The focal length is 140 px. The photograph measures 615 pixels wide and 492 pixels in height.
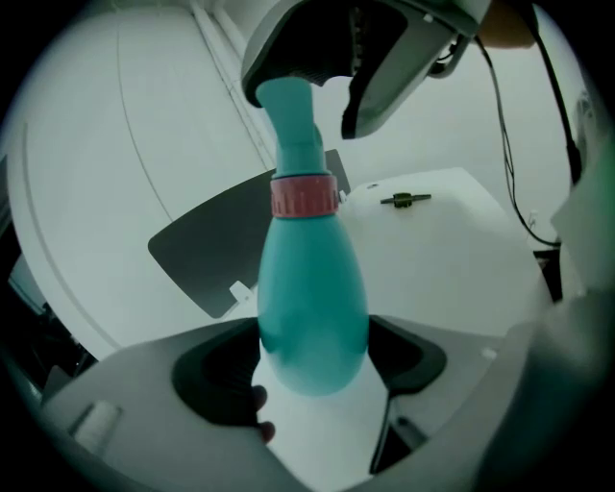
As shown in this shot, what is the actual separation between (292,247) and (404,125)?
914mm

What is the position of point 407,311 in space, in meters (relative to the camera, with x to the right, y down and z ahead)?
(0.140, 0.096, 0.174)

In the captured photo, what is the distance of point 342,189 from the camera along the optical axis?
685 millimetres

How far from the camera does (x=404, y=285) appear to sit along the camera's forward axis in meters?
0.211

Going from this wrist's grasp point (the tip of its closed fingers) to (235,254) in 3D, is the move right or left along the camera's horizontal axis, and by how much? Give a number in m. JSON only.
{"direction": "left", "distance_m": 0.195}

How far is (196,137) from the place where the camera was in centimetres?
42.0

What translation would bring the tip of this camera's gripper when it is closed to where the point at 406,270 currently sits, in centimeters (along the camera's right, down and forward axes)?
(16.6, -0.7, 12.2)

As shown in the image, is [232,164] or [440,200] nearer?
[440,200]

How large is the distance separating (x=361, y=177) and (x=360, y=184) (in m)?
0.049

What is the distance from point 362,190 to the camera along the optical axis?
0.740m

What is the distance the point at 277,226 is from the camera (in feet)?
0.202

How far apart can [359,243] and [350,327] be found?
0.323 metres

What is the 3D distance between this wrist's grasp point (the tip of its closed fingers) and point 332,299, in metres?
0.060

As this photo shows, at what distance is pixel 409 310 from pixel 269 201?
1.357 feet

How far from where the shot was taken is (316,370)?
6.4 cm

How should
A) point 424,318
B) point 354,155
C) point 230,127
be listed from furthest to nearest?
point 354,155, point 230,127, point 424,318

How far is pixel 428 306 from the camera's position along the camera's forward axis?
164mm

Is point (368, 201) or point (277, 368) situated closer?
point (277, 368)

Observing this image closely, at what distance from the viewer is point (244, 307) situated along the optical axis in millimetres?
341

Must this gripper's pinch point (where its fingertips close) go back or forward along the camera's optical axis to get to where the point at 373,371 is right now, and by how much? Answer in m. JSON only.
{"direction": "forward", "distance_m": 0.023}

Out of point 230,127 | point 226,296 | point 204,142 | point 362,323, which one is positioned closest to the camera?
point 362,323

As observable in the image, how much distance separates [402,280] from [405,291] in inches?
0.96

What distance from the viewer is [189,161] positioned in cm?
41.6

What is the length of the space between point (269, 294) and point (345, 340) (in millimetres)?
44

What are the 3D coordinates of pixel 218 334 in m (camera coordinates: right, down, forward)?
(-0.039, 0.039, 0.050)

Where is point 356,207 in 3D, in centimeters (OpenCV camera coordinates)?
(19.1, -15.8, 58.0)

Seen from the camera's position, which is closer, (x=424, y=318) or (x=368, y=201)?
(x=424, y=318)
